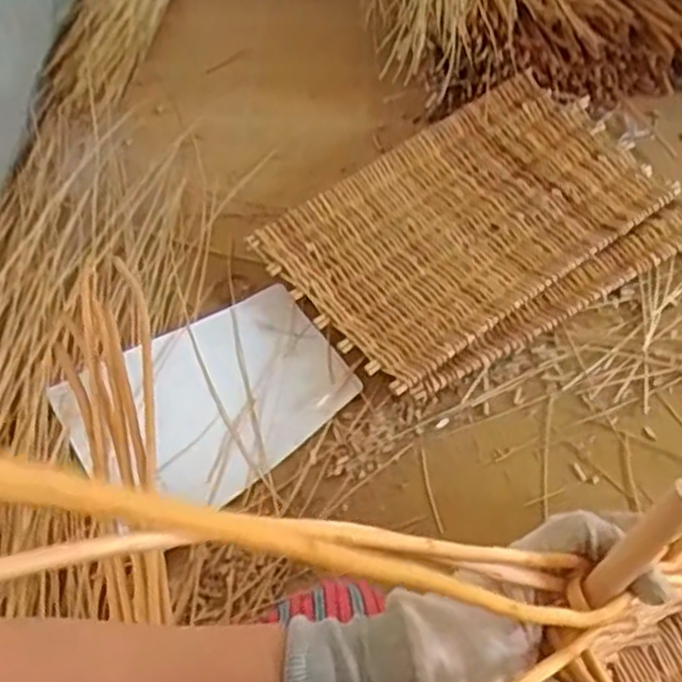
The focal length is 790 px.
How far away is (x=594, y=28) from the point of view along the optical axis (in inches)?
45.80

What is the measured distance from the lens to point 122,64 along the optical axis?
1.347 meters

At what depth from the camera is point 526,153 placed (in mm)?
1150

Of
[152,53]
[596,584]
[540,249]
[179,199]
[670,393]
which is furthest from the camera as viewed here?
[152,53]

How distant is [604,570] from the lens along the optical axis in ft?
1.186

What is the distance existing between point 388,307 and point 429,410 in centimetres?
14.7

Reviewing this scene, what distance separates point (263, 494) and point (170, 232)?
43.4cm

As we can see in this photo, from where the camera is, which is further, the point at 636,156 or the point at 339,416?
the point at 636,156

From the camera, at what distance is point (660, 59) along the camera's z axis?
118.7 centimetres

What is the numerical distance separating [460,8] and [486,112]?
0.155 metres

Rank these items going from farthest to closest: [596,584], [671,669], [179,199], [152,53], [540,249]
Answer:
[152,53] → [179,199] → [540,249] → [671,669] → [596,584]

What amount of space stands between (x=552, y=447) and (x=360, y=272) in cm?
33.2

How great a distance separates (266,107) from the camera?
1.289m

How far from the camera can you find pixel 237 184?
1.220m

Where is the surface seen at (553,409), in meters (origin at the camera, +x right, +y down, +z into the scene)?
(0.262, 0.085, 0.980)

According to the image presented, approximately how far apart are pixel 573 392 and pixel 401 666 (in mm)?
685

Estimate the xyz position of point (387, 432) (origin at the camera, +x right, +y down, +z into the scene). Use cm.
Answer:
(5.7, 11.2, 97.1)

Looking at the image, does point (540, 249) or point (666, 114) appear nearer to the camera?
point (540, 249)

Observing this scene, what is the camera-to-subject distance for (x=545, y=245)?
1.074 m

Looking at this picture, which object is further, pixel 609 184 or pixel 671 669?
pixel 609 184

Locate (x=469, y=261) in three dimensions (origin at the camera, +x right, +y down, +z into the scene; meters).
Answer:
(0.174, -0.108, 1.072)

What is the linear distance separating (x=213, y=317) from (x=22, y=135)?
465mm

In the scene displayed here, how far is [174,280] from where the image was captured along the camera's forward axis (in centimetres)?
111.4
